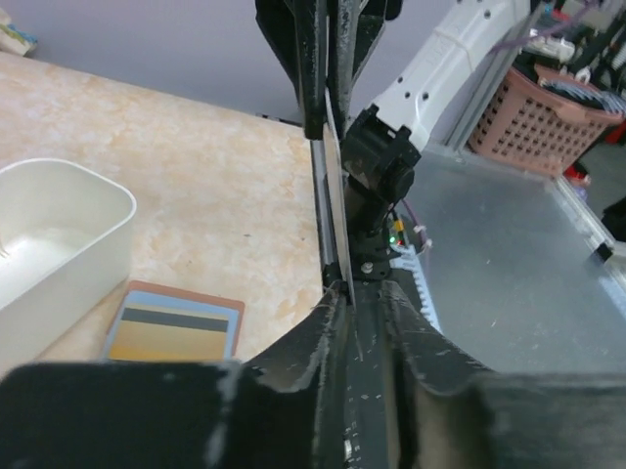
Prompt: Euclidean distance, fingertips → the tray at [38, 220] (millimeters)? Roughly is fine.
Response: 373 millimeters

